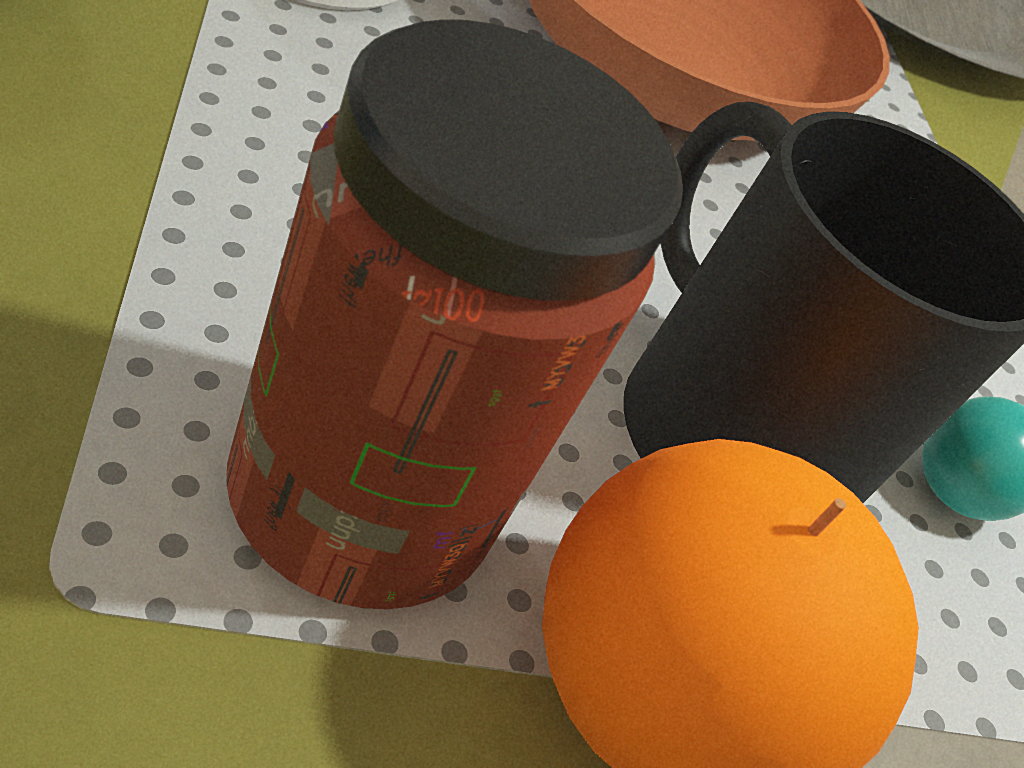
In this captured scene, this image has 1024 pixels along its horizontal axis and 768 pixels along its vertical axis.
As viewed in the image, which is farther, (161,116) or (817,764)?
(161,116)

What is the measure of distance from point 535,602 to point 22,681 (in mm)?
121

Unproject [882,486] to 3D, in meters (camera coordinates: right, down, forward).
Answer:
(0.120, 0.033, 0.361)

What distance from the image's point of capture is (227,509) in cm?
27.2

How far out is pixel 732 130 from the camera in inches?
12.92

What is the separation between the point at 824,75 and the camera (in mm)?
491

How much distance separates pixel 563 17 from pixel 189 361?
202 millimetres

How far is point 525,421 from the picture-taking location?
21.6 cm

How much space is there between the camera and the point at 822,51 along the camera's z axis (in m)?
0.50

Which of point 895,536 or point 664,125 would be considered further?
point 664,125

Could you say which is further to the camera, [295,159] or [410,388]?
[295,159]

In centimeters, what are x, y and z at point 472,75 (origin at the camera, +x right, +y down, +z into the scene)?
(-0.7, -5.7, 20.5)

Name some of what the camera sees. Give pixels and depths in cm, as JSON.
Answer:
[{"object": "mug", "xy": [818, 312], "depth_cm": 26.9}]

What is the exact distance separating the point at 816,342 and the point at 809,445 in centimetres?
3.3

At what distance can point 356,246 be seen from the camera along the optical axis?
193mm

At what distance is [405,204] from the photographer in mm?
183

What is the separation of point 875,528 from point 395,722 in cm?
11.5

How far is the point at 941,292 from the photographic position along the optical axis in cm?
32.6
